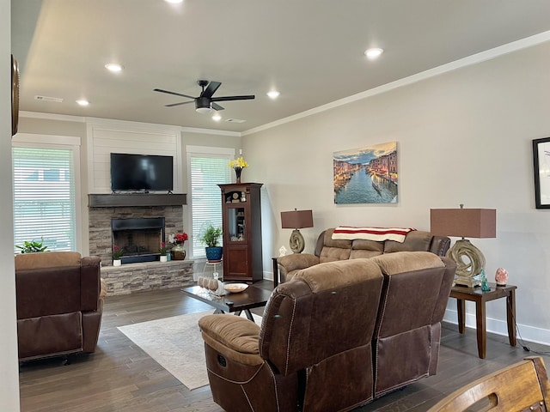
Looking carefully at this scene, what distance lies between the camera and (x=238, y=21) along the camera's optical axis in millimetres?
3369

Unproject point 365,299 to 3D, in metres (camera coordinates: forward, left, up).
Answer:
(2.25, -0.50, -0.52)

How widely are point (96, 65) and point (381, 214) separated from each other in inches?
150

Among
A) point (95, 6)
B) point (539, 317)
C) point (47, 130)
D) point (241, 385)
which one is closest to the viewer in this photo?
point (241, 385)

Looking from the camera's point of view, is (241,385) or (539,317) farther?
(539,317)

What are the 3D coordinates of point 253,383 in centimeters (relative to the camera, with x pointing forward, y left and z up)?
(219, 12, -96)

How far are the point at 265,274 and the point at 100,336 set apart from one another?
3.71m

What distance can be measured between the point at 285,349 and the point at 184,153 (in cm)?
615

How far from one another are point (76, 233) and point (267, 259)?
3.29 meters

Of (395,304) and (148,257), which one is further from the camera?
(148,257)

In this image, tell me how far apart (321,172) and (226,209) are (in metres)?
2.05

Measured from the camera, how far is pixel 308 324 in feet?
6.73

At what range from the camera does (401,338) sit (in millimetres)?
2592

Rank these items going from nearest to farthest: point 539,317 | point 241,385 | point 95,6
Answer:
point 241,385 → point 95,6 → point 539,317

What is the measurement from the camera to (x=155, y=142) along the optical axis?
24.0 feet

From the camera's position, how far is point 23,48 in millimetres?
3750

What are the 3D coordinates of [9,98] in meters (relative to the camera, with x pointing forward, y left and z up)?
(1.03, 0.68, 0.27)

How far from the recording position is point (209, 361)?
2553mm

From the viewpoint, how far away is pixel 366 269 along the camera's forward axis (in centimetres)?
225

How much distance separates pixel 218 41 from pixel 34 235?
4546mm

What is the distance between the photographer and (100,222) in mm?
6770

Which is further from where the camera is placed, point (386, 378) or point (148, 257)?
point (148, 257)

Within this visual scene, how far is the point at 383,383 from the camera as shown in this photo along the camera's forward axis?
2555 millimetres
